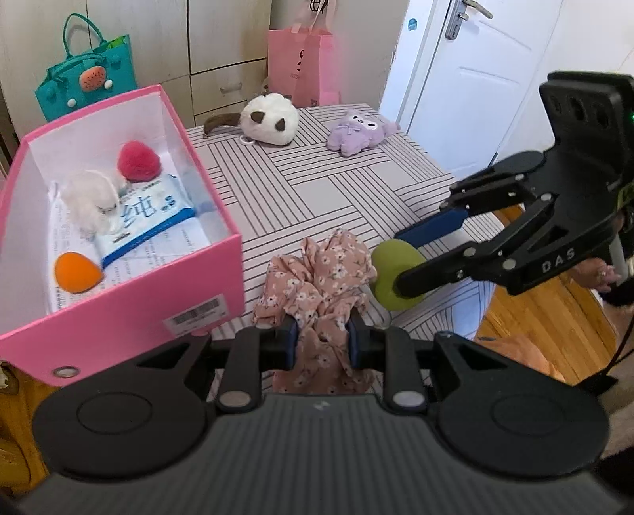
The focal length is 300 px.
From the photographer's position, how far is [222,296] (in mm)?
206

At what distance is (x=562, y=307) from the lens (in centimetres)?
110.6

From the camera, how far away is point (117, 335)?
0.160 m

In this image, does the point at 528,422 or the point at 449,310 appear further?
the point at 449,310

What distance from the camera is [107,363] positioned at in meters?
0.177

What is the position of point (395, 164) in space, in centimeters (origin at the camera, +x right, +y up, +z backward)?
(11.8, 12.5, -44.4)

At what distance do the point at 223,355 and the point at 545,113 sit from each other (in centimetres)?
163.7

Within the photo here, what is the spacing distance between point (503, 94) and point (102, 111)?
1353 millimetres

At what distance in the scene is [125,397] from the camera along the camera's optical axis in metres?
0.051

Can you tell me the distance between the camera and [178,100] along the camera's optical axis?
96.2 cm

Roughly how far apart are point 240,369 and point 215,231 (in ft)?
0.579

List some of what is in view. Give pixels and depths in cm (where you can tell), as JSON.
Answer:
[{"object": "white door", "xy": [476, 79], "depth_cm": 82.6}, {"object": "white fluffy toy", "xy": [93, 202], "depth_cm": 23.8}, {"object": "white plush", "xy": [272, 121], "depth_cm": 37.6}, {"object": "teal bag", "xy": [85, 75]}, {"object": "striped bed", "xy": [317, 190], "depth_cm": 37.5}, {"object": "pink bag", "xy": [301, 63], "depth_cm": 81.3}]

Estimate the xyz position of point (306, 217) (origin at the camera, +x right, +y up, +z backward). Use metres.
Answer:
(-0.016, 0.032, -0.342)

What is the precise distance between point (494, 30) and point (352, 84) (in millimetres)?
558

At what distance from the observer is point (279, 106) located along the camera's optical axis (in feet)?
1.245

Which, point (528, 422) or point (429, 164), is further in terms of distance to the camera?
point (429, 164)

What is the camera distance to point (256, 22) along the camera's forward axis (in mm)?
909

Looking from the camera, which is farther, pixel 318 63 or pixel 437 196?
pixel 318 63
